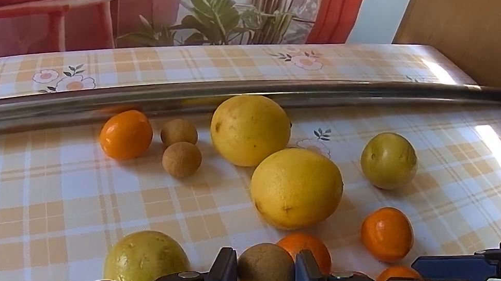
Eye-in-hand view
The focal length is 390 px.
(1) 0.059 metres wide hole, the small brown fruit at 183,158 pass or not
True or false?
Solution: True
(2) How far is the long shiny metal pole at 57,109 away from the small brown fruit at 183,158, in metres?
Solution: 0.113
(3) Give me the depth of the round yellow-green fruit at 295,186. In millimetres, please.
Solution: 238
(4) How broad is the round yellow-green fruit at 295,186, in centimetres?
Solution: 6.0
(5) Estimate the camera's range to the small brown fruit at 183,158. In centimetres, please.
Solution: 26.9
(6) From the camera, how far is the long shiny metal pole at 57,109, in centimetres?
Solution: 27.3
